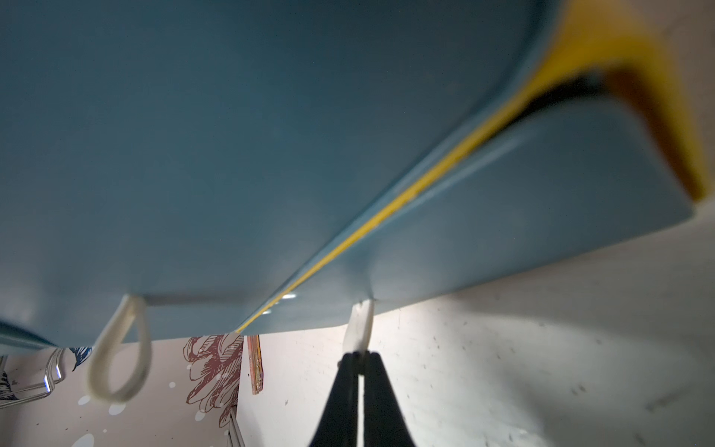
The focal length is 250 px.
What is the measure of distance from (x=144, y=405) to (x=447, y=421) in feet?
2.121

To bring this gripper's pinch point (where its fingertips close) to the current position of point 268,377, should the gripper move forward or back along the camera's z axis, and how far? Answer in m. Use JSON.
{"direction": "forward", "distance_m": 0.232}

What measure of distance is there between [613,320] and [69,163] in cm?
12.4

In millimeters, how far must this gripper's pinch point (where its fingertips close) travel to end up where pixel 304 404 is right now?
175

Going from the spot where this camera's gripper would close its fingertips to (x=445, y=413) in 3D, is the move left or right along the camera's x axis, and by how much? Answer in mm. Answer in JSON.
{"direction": "right", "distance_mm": 38}

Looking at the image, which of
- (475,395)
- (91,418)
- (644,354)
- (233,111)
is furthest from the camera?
(91,418)

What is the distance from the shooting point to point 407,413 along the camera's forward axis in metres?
0.127

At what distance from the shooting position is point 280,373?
288mm

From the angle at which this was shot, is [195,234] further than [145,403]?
No

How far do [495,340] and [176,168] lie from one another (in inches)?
4.42

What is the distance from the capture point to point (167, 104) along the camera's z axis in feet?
0.107

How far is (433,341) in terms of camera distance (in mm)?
121

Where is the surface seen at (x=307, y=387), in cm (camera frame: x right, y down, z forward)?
(-4.4, 13.9, 22.6)

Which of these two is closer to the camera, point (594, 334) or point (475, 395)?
point (594, 334)

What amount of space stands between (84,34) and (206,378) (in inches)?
27.14

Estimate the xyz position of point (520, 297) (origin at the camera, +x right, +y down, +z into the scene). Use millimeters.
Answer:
(60, 26, 92)

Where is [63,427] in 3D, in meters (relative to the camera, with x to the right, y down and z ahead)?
(-0.503, 0.328, 0.431)

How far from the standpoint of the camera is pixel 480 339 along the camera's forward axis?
10.2 cm

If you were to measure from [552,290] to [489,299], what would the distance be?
22mm

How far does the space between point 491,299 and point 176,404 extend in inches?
26.64

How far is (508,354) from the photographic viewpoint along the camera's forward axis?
93 mm

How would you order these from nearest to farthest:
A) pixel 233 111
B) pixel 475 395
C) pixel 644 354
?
pixel 233 111
pixel 644 354
pixel 475 395

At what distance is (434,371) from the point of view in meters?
0.117

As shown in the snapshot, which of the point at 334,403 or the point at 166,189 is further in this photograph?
the point at 334,403

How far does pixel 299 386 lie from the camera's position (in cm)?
24.3

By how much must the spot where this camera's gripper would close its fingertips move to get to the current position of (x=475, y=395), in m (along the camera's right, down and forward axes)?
(0.047, 0.014, 0.005)

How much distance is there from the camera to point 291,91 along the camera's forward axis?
3.3cm
